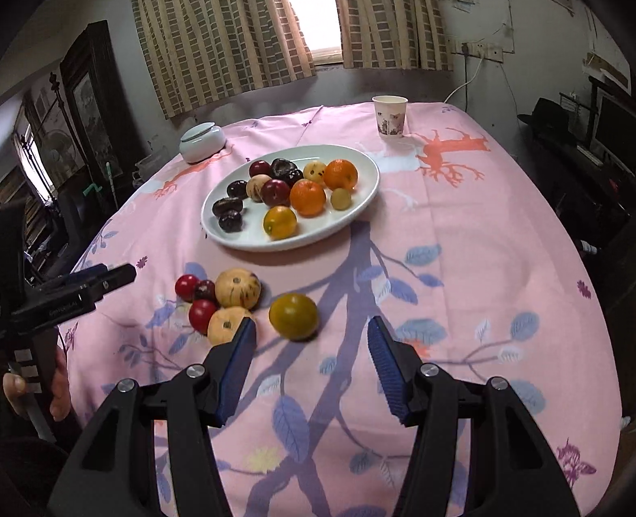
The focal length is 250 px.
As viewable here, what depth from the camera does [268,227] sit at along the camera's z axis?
0.27 m

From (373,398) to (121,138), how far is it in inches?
76.64

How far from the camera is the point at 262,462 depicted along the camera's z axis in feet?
0.43

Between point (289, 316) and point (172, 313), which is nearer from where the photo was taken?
point (289, 316)

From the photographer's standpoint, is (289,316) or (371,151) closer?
(289,316)

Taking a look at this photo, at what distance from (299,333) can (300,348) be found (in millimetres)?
19

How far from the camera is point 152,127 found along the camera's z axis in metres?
1.25

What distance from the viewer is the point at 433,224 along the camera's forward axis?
0.873ft

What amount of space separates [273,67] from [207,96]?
436 mm

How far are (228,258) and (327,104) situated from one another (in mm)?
1095

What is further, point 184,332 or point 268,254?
point 268,254

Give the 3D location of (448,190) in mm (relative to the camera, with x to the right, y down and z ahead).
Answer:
(178, -92, 298)

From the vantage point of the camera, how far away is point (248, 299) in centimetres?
22.3

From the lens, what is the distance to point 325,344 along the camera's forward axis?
20.0 cm

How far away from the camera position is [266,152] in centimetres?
52.1

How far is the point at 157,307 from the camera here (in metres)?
0.26

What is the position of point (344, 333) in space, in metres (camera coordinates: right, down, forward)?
(0.022, 0.063, 0.203)
